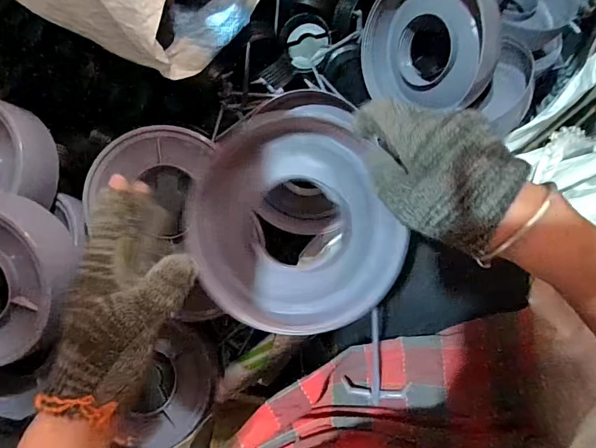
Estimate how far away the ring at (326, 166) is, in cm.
31.6
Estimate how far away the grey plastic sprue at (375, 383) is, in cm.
38.5
